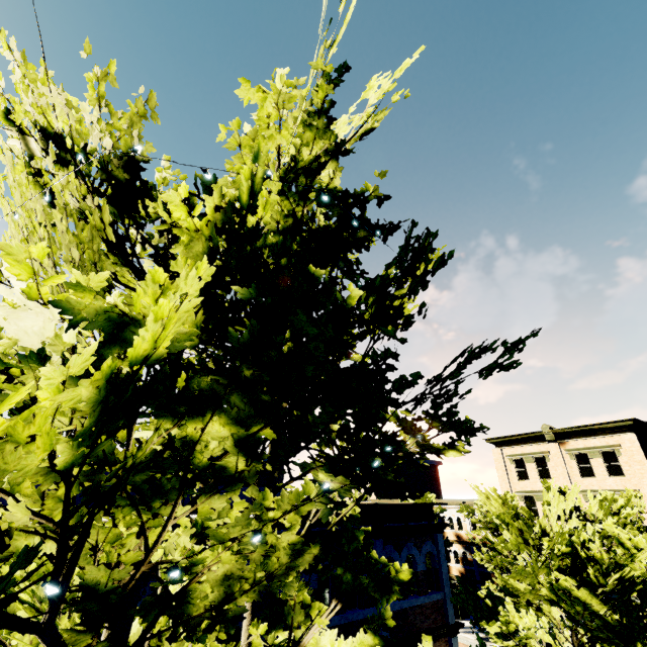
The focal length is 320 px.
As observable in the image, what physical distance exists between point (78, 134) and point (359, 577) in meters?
7.01

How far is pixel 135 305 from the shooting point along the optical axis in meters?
2.33

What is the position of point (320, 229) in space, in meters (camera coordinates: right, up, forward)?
(-0.04, 1.55, 5.36)

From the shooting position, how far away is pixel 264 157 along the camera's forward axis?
113 inches

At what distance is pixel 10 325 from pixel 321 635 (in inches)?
183

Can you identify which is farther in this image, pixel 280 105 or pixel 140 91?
pixel 280 105

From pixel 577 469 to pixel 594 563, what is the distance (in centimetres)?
2389

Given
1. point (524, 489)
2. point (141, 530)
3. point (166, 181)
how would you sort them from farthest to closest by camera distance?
point (524, 489)
point (166, 181)
point (141, 530)

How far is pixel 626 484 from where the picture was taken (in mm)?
23500

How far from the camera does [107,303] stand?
1887 millimetres

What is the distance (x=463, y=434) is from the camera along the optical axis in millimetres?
6941

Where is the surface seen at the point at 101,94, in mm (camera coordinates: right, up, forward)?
(-2623, 2707, 3824)

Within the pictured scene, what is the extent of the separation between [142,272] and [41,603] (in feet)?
15.5

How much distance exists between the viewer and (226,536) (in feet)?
8.36

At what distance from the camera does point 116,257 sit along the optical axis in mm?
4746

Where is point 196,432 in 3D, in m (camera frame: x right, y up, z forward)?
(-0.88, -0.76, 2.25)

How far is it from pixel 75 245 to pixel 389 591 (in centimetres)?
558

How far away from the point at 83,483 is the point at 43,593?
431 cm

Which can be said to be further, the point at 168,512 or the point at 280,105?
the point at 280,105

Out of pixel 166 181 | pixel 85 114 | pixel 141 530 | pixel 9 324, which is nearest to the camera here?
pixel 9 324

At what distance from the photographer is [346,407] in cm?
397

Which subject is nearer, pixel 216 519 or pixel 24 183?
pixel 216 519

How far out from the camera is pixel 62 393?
1198mm
